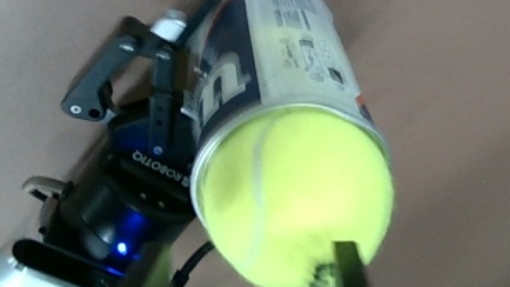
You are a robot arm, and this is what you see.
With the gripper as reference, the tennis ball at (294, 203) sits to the right.
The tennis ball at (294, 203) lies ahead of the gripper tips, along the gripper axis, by 1.3 centimeters.
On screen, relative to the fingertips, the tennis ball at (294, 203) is higher.
